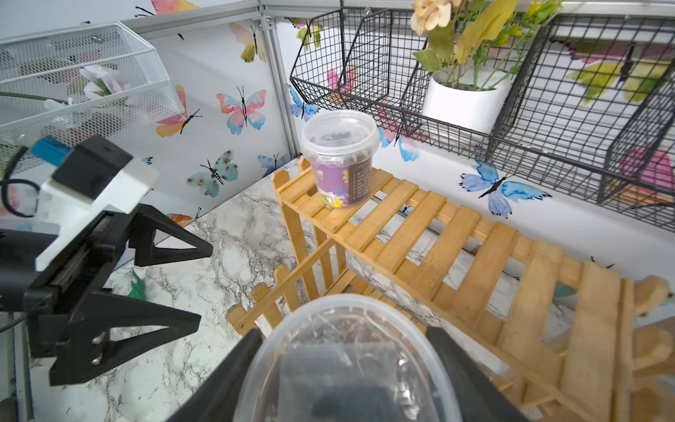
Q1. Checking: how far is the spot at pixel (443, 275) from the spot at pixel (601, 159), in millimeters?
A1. Looks like 339 mm.

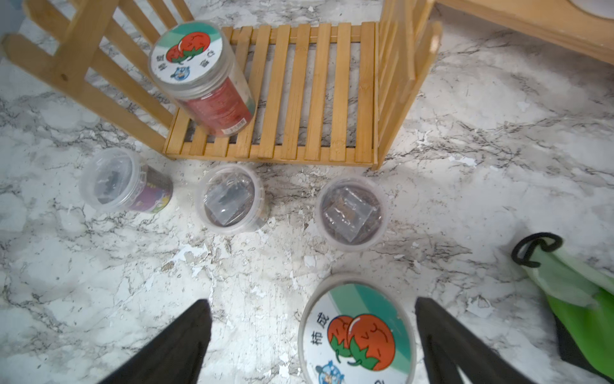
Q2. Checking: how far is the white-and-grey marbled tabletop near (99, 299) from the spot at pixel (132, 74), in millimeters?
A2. Looks like 327 mm.

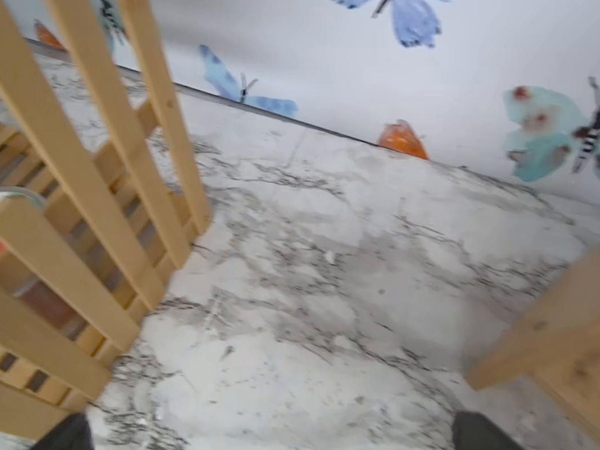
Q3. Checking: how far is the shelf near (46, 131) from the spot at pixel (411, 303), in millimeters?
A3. Looks like 283 mm.

